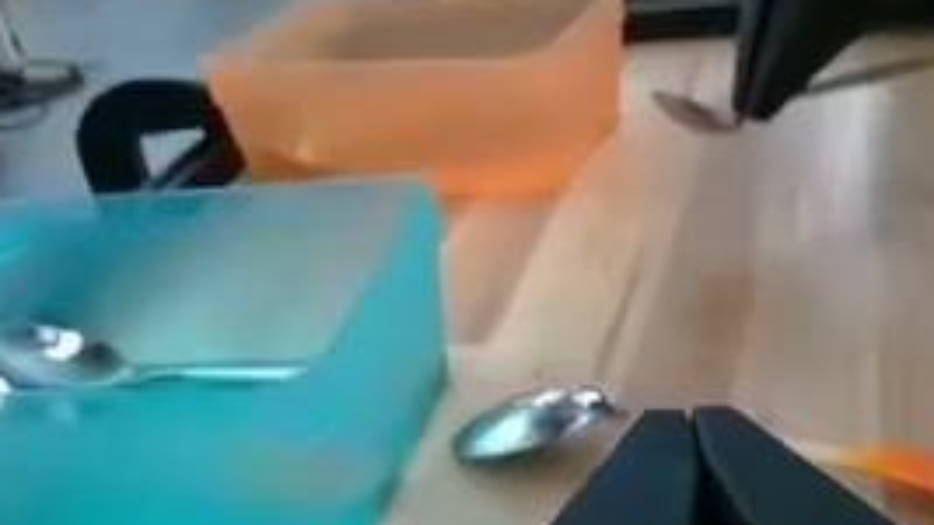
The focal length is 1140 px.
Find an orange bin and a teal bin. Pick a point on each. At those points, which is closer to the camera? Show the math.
Orange bin: pixel (435, 82), depth ≈ 49.8 cm
Teal bin: pixel (173, 477), depth ≈ 30.1 cm
Depths: 30.1 < 49.8
Answer: teal bin
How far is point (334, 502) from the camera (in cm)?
30.6
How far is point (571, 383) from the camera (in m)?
0.376
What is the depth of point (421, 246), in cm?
35.9
